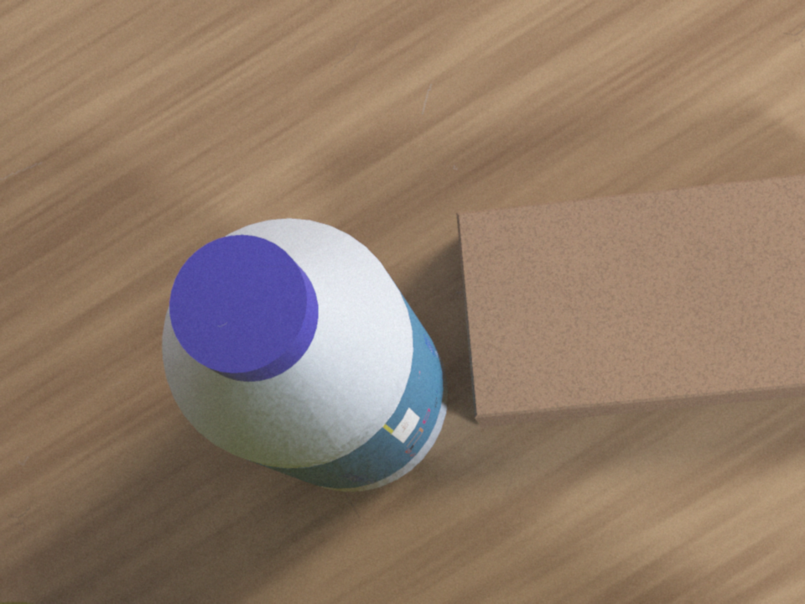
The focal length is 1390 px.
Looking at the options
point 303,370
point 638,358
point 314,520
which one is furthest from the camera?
point 314,520

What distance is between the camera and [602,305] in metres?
0.403

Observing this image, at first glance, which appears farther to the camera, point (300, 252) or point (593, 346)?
point (593, 346)

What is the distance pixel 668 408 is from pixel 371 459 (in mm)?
100

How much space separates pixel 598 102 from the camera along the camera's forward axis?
44.1cm

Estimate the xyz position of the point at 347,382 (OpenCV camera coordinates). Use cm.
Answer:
(-1.3, 1.8, 32.0)

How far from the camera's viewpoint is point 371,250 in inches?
17.39

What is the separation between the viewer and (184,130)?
18.06 inches

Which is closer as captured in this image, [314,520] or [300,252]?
[300,252]

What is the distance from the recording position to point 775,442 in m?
0.413

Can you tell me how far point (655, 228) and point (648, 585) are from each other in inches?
4.14

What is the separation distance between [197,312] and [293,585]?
6.03 inches

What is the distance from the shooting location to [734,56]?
0.438 metres

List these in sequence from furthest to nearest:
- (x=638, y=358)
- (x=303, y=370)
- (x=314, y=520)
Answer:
(x=314, y=520) → (x=638, y=358) → (x=303, y=370)

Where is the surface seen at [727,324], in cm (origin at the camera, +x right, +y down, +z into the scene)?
(9.3, 0.6, 39.7)

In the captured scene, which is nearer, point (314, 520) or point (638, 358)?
point (638, 358)

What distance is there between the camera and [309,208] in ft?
1.468

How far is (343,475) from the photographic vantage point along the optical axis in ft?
1.232

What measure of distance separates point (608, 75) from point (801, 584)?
167 mm

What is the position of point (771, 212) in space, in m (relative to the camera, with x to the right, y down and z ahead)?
(0.107, -0.026, 0.402)

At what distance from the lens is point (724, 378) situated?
39.4cm

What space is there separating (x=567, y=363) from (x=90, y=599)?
0.541 feet
